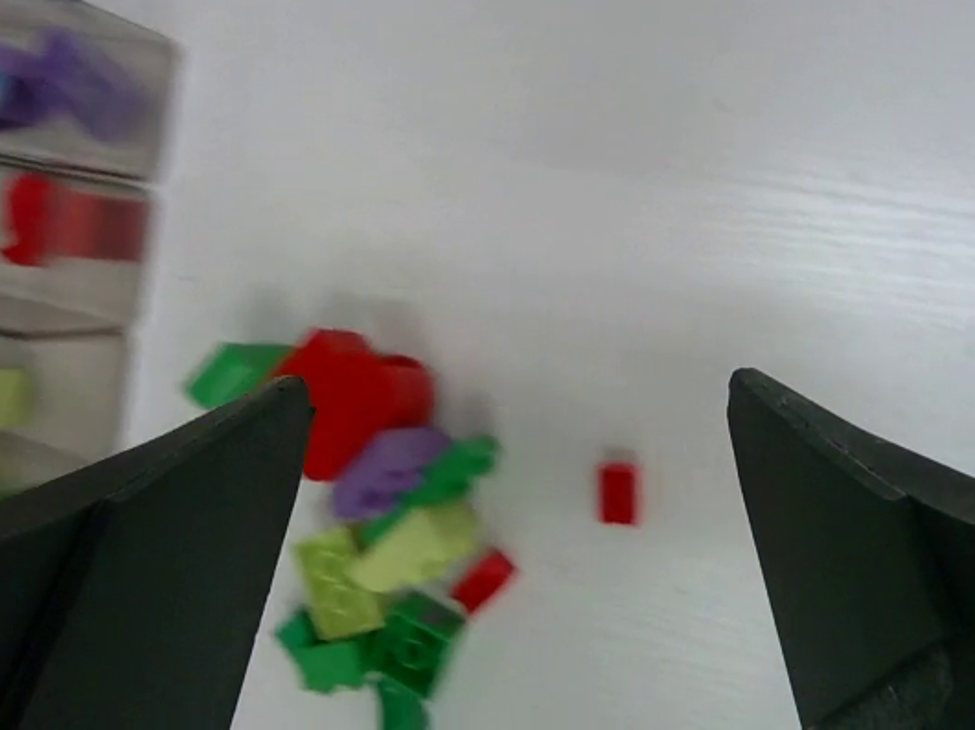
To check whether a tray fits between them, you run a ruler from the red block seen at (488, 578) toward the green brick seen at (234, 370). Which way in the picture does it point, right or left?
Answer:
Left
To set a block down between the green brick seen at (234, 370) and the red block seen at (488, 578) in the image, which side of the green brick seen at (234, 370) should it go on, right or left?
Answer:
Right
